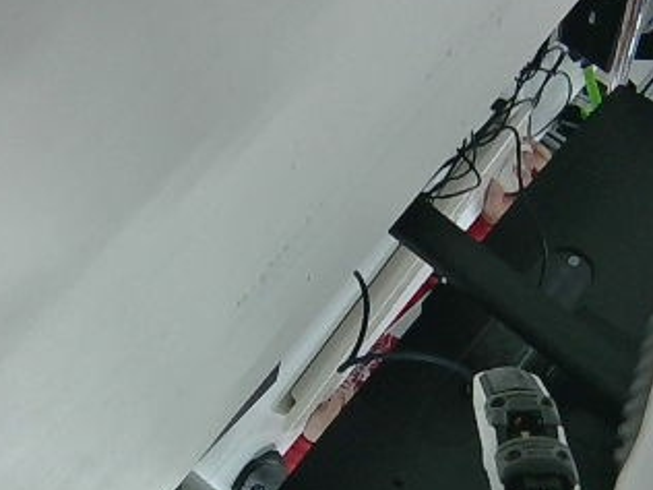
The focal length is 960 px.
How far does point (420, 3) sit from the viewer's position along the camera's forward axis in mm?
410

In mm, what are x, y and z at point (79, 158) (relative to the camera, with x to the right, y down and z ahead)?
(-67, -23, 265)

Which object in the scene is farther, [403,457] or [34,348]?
[403,457]

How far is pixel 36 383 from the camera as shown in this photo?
1.065 feet

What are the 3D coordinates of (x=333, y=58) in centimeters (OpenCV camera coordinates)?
(0.3, -7.0, 36.9)

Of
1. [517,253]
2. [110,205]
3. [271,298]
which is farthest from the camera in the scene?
[517,253]

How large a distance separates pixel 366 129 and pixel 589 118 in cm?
45.6

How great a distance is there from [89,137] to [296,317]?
296 millimetres

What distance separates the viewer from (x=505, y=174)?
1.07 m

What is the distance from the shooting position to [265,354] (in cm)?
54.3

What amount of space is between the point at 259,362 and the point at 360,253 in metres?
0.09

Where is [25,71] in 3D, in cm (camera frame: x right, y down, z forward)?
(-6.9, -4.0, 22.6)

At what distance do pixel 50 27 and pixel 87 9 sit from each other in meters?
0.01

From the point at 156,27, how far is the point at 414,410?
52.3 centimetres

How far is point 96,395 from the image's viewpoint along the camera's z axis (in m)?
0.37

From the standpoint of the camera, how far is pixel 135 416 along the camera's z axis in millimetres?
426

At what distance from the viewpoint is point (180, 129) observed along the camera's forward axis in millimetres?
303

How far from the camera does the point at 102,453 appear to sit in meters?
0.42

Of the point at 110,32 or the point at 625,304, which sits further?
the point at 625,304

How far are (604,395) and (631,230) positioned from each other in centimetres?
17.9

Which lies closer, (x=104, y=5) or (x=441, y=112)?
(x=104, y=5)

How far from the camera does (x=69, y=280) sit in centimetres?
30.1

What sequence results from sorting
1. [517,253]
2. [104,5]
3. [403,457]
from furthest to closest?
1. [517,253]
2. [403,457]
3. [104,5]
